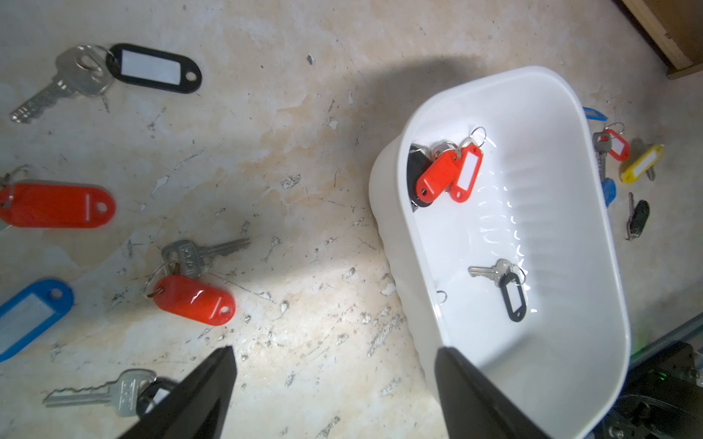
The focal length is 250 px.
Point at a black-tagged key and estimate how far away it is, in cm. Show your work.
Pixel: (140, 66)
Endpoints: (150, 87), (158, 50)
Apparent size = √((158 − 150)² + (87 − 50)²) = 38 px
Actual size ≈ 2.3 cm
Depth = focal length × actual size / apparent size = 250 × 2.3 / 38 = 15.1 cm
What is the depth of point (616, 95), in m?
0.29
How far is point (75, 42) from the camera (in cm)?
14.0
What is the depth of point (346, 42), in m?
0.19
